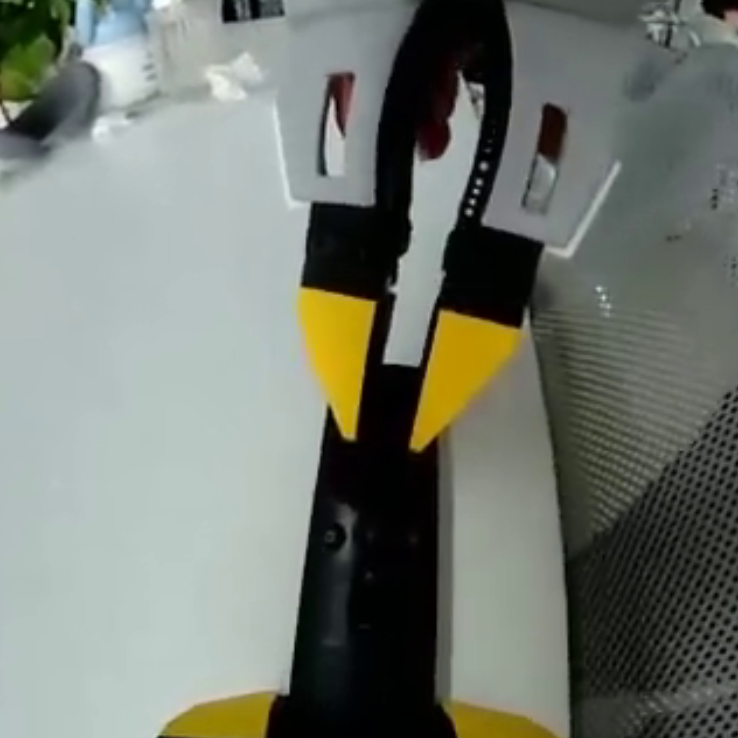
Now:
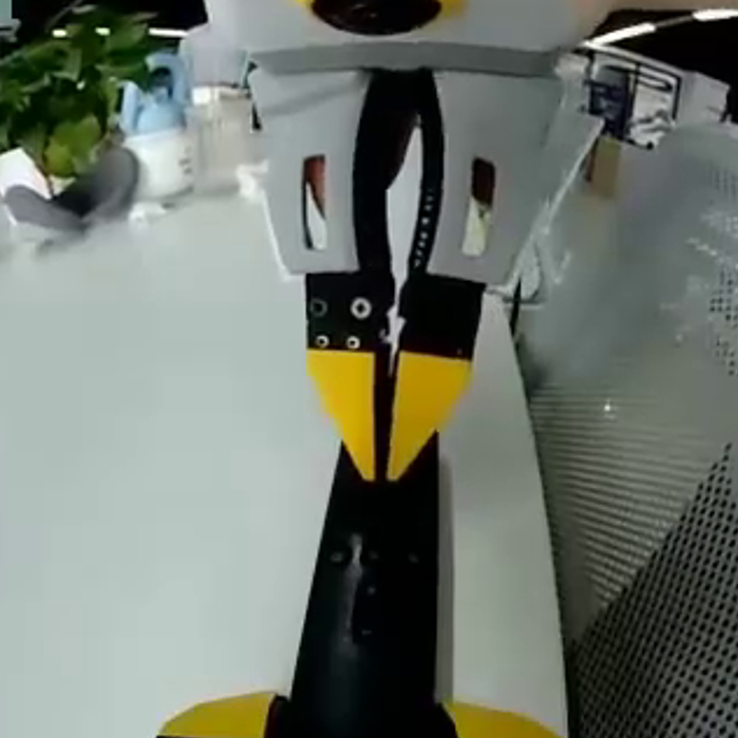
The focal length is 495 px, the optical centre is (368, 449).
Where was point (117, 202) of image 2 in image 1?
[78, 118]
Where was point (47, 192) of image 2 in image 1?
[2, 120]
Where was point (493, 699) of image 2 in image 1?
[493, 694]
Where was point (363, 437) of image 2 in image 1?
[352, 395]
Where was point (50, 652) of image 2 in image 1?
[48, 652]
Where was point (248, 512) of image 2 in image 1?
[233, 480]
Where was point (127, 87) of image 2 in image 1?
[79, 0]
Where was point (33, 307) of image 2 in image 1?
out of view
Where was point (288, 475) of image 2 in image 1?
[273, 432]
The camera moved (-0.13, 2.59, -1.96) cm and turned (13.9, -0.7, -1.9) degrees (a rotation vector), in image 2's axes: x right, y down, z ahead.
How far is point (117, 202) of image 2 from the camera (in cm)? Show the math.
Match in image 1: (78, 118)
Lens distortion: too large to triangulate
Depth ~ 49.2 cm
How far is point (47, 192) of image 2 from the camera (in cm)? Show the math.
Match in image 1: (2, 120)
Lens distortion: too large to triangulate
Depth ~ 46.4 cm
